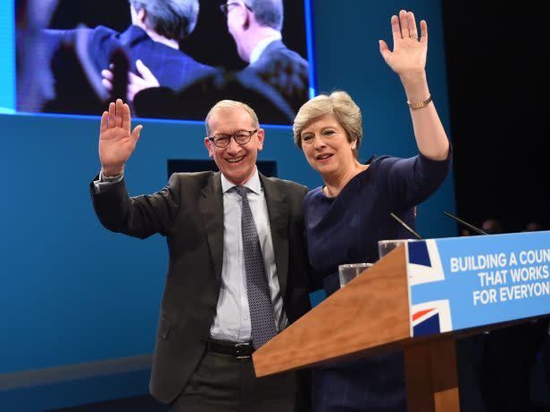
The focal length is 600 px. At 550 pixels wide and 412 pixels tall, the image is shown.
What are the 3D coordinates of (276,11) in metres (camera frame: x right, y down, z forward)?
(0.01, -1.85, 5.71)

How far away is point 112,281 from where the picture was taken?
16.0ft

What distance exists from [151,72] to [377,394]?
4.07 m

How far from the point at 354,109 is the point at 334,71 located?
428 cm

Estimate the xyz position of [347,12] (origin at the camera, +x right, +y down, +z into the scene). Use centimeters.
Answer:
(76, -201, 627)

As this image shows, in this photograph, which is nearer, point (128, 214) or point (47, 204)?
point (128, 214)

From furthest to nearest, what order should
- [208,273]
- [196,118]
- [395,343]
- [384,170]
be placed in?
[196,118] → [208,273] → [384,170] → [395,343]

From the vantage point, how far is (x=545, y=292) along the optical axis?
1209 mm

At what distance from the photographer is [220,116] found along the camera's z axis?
2.24m

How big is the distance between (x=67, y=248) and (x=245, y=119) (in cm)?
296

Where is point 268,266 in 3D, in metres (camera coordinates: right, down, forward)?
(-0.02, 0.22, 2.15)

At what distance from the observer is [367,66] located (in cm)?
634

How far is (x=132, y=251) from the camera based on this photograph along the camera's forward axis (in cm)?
498

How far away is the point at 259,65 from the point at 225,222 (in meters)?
3.69

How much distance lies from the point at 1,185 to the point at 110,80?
46.8 inches

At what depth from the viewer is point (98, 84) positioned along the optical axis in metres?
4.87

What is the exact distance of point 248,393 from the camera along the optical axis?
2.03 meters

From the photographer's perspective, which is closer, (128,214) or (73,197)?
(128,214)

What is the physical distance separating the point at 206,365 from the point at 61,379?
2.95 meters

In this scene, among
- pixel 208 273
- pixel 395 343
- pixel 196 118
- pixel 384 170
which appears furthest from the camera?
pixel 196 118

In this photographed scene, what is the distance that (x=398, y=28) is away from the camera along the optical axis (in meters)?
1.50

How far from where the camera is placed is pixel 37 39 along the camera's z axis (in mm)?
4652

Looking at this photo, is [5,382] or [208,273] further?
[5,382]
